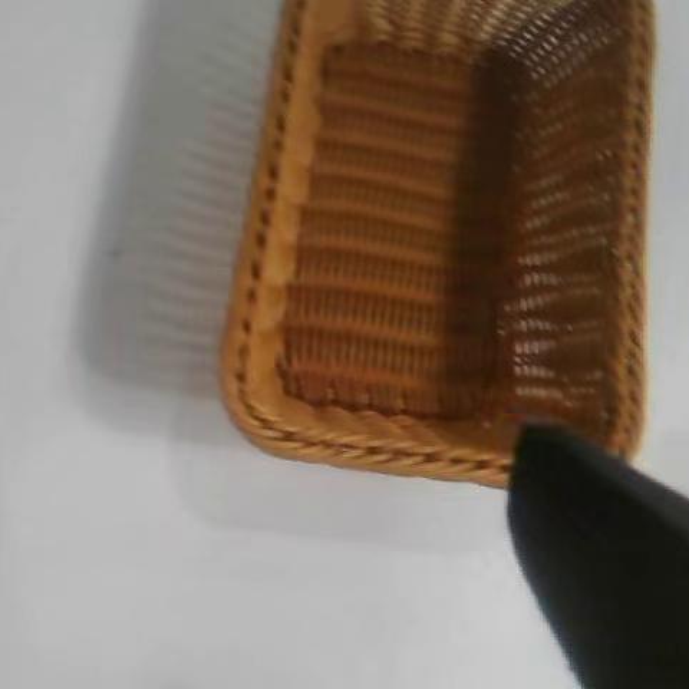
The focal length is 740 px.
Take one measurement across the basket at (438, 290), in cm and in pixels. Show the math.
Physical span ~ 18.6 cm
Opposite edges: (245, 234), (644, 245)
Span in the image = sqrt((644 - 245)**2 + (245 - 234)**2) = 399 px
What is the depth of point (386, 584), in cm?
39.1
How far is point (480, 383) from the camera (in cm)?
40.0
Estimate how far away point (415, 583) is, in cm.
39.4
